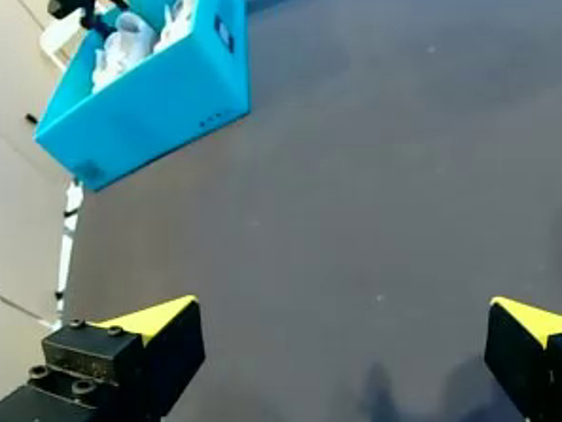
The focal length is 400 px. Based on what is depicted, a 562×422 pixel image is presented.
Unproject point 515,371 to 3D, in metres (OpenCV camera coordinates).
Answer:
(0.059, 0.045, 0.087)

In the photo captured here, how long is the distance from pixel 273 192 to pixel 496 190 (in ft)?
0.740

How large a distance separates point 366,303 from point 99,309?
1.109ft

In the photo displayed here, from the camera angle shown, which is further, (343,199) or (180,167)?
(180,167)

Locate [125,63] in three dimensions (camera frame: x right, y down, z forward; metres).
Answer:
(-0.265, -0.232, 0.599)

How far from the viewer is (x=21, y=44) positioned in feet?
6.119

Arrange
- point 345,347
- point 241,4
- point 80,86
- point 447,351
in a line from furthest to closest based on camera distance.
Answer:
point 241,4 → point 80,86 → point 345,347 → point 447,351

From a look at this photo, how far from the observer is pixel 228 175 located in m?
0.474

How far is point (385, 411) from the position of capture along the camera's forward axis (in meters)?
0.266

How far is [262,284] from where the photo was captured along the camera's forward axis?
0.374m

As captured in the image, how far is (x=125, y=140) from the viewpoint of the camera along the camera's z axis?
20.75 inches

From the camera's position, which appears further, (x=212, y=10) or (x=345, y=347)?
(x=212, y=10)

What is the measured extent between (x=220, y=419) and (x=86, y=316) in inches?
9.81

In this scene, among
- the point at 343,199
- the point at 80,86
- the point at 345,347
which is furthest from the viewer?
the point at 80,86

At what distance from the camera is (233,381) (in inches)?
13.24

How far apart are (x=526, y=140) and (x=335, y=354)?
0.253m

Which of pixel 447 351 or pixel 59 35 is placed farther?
pixel 59 35

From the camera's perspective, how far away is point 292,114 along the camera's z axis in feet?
1.562

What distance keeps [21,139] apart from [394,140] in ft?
6.782

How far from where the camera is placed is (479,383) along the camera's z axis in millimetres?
243

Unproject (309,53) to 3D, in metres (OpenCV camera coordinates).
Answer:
(0.036, -0.219, 0.529)

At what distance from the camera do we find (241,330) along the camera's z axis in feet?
1.180

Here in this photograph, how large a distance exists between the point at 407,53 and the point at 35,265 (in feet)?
5.955
